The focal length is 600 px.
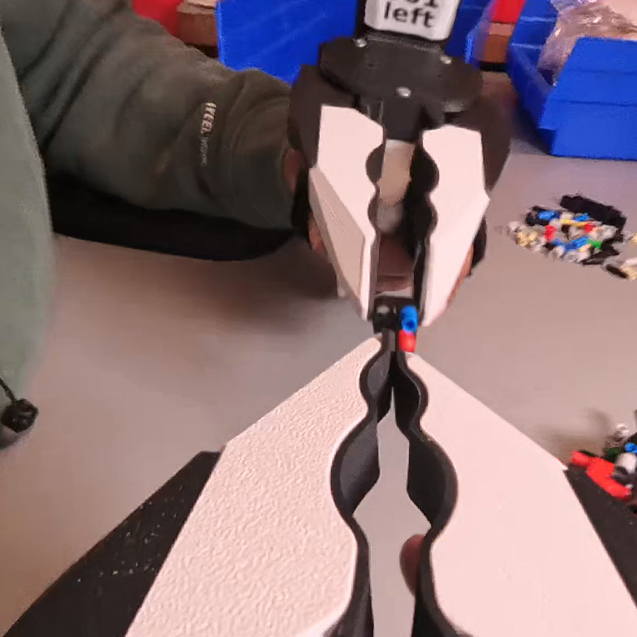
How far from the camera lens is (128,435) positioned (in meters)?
0.280

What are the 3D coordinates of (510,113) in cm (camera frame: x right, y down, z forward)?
(21.4, -21.6, 66.5)

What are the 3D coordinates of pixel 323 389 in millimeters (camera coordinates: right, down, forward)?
(2, 14, 113)

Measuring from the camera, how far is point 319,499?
8.5 cm

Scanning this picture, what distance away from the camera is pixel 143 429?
28.3 centimetres

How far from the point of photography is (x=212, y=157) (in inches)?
15.53

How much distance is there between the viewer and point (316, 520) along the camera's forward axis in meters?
0.081

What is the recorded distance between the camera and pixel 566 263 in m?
0.405

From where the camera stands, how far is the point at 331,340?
337 mm

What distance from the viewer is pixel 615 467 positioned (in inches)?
8.76

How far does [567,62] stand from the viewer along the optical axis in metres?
0.510
